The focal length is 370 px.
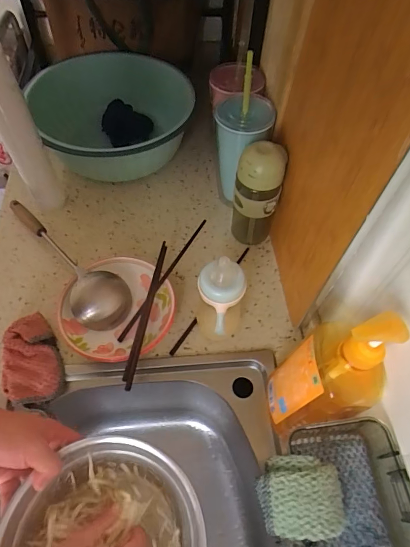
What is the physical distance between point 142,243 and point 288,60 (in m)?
0.384

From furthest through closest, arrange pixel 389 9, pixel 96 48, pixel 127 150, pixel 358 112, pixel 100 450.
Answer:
pixel 96 48 > pixel 127 150 > pixel 100 450 > pixel 358 112 > pixel 389 9

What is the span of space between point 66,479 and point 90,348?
0.581 ft

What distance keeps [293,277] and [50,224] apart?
460 millimetres

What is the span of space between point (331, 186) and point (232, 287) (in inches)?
6.85

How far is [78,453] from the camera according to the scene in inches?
16.83

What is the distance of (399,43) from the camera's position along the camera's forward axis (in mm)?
310

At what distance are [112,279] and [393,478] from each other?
1.481 feet

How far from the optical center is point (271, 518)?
1.198ft

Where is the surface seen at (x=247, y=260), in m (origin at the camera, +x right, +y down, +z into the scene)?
(0.077, -0.024, 0.675)

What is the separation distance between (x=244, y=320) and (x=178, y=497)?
28.1 cm

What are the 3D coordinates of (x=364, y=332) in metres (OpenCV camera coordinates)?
(0.137, 0.051, 0.319)

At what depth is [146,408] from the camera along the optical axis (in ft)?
2.198

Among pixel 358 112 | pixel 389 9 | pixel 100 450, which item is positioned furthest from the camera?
pixel 100 450

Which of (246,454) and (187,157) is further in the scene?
(187,157)

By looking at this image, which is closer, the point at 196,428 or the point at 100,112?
the point at 196,428

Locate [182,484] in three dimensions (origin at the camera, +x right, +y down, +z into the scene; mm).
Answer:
(-25, 233, 408)

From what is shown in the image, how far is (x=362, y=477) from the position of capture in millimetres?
400

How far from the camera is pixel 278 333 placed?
602 millimetres

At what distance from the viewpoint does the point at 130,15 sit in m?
0.684

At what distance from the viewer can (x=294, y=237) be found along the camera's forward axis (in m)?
0.585

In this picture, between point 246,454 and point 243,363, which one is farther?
point 246,454

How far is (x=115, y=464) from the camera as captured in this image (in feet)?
1.484
